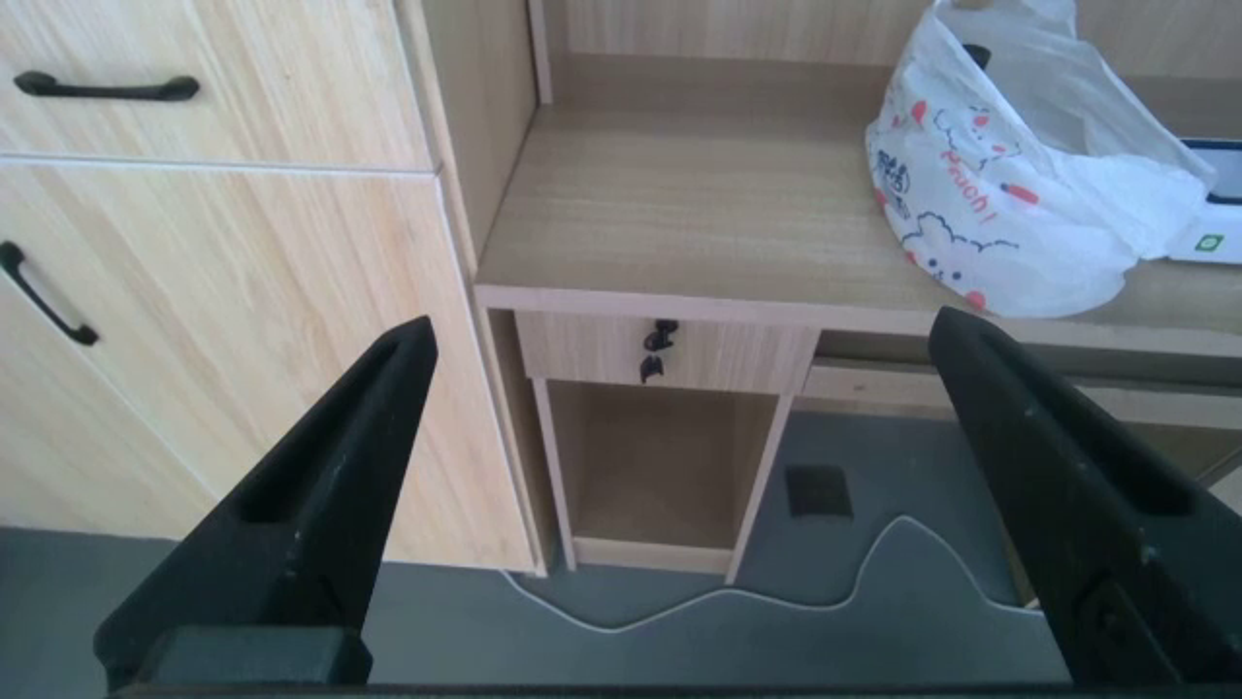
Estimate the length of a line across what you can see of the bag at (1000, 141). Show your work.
Actual span ≈ 28.3 cm
Opposite edges: (912, 35), (1122, 287)
Span in pixels = √((1122 - 912)² + (287 - 35)²) = 328 px
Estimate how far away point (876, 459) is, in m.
1.158
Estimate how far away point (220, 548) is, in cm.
7.8
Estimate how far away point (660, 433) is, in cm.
108.4
